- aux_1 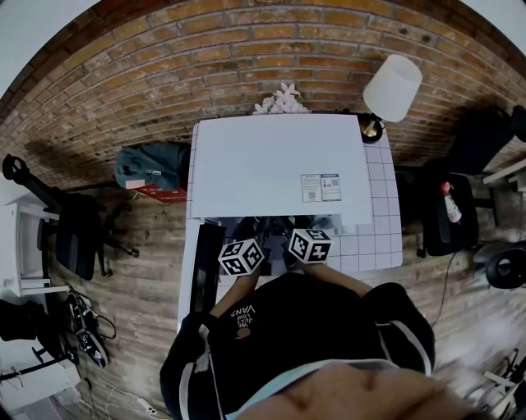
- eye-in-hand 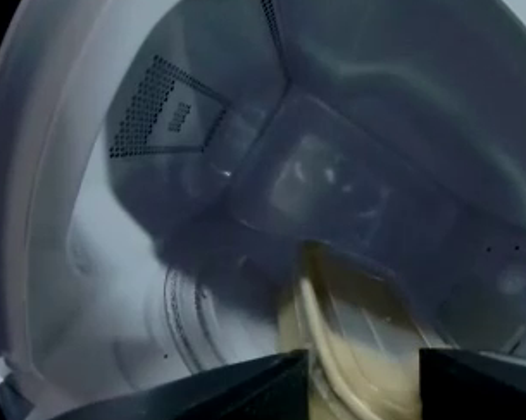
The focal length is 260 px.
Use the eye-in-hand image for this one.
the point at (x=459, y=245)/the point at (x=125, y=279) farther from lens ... the point at (x=459, y=245)
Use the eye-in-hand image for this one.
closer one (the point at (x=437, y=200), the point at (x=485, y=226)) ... the point at (x=485, y=226)
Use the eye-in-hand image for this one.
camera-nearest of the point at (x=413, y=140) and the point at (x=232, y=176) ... the point at (x=413, y=140)
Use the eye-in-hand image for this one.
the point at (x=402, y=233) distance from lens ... 310 mm
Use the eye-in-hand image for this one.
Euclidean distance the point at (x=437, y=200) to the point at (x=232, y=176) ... 264 mm
